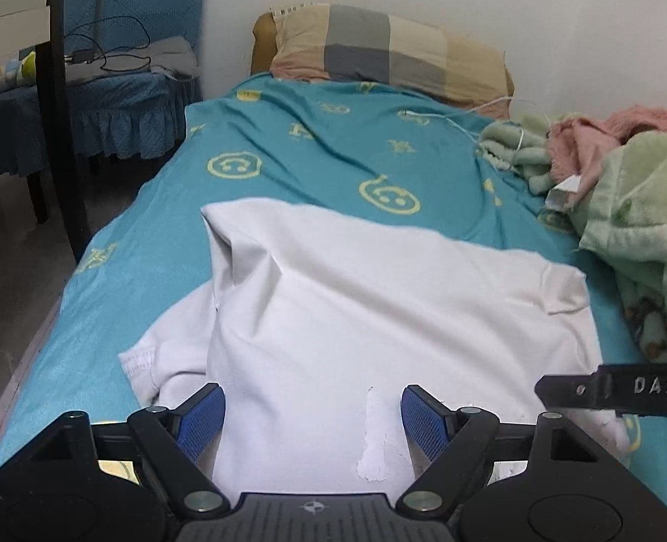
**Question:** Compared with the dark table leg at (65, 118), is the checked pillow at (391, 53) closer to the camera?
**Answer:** No

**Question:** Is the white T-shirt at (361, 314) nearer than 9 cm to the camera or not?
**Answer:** No

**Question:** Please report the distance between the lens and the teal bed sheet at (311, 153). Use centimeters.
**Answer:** 50.4 cm

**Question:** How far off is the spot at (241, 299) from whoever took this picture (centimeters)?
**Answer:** 17.6 cm

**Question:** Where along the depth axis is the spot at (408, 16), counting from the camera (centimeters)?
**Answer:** 102.3 cm

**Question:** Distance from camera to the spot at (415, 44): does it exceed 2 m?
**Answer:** No

